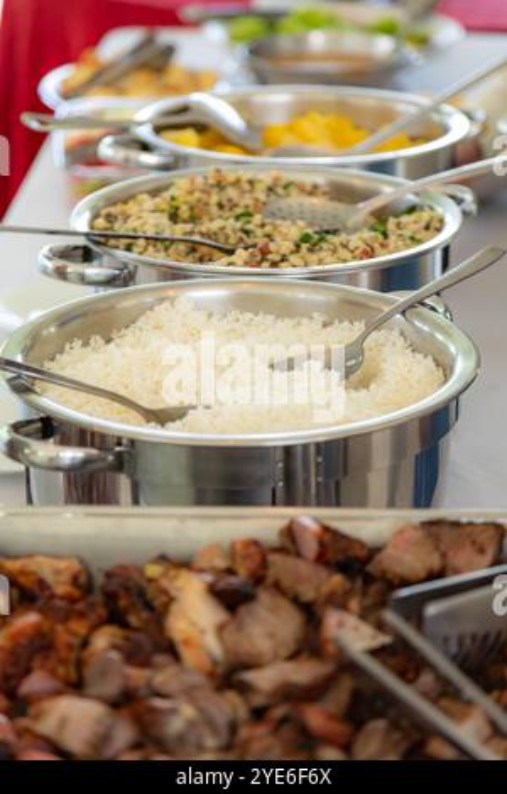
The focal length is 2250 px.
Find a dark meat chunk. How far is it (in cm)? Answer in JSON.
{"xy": [81, 727], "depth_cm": 131.5}
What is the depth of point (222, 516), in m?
1.430
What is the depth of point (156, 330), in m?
1.765
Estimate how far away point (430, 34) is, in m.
3.210
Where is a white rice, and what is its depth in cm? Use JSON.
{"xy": [193, 325], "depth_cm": 176.2}
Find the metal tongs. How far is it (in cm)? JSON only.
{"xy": [125, 63], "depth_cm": 287.8}
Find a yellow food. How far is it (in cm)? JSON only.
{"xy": [294, 134], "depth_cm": 246.6}
